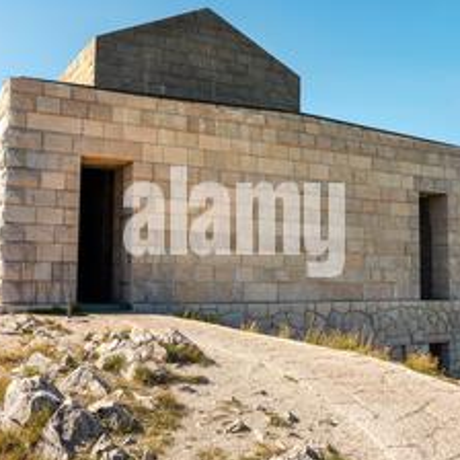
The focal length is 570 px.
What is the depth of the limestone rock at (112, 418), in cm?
441.4
